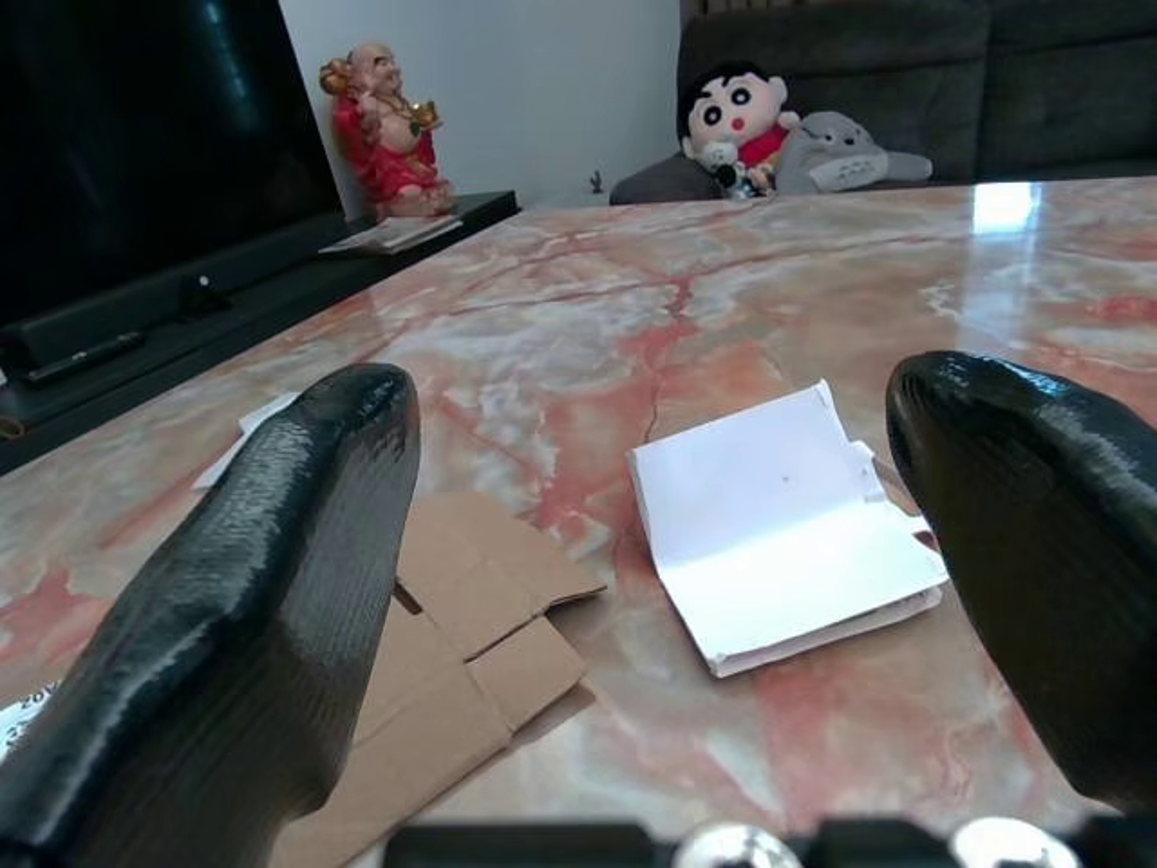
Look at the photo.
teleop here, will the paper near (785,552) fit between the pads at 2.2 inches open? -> no
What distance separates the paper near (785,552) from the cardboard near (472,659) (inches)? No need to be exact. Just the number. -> 5
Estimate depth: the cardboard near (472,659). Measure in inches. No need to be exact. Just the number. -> 10
